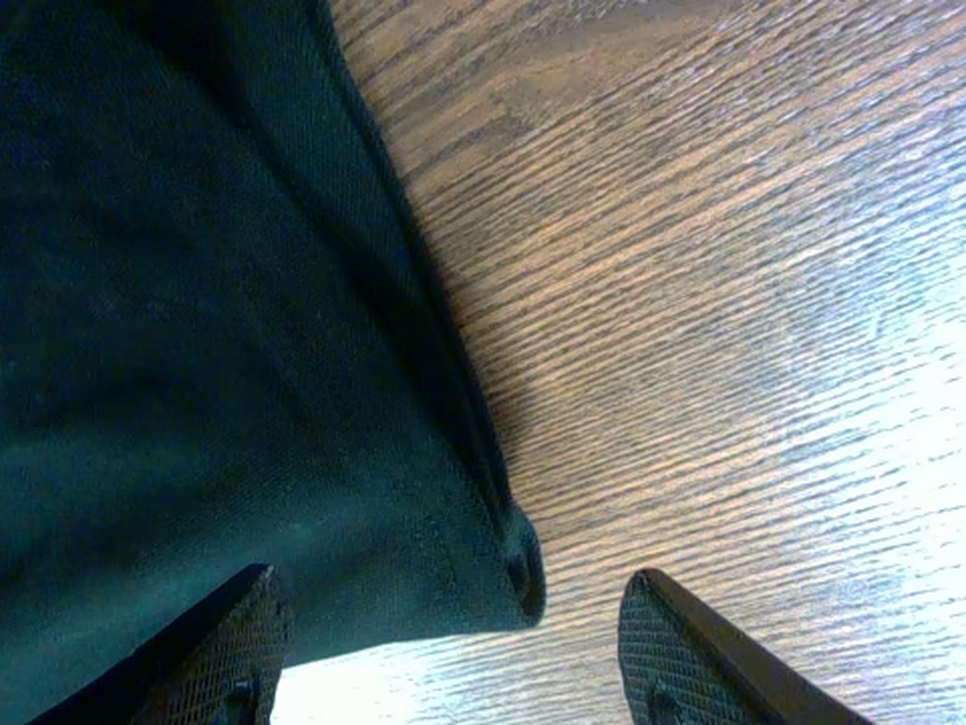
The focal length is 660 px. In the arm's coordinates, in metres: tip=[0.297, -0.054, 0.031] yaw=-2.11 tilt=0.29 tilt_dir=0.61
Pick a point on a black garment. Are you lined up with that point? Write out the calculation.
Black garment: at (145, 391)
Going straight down, the gripper lands at: (503, 474)
Error right in the picture ~ -0.084 m
Error up in the picture ~ 0.009 m
Picture right, in the arm's axes = (cos(yaw), sin(yaw)) = (cos(-2.11), sin(-2.11)) = (-0.513, -0.858)
Picture up, in the arm's axes = (-sin(yaw), cos(yaw)) = (0.858, -0.513)
Move = error right * picture right + error up * picture up = -0.084 * (-0.513, -0.858) + 0.009 * (0.858, -0.513) = (0.051, 0.067) m
New position = tip + move = (0.297, -0.054) + (0.051, 0.067) = (0.348, 0.013) m
Distance to move = sqrt(0.051**2 + 0.067**2) = 0.084 m
Lined up (within 0.02 m)? 0.084 >= 0.02, so no
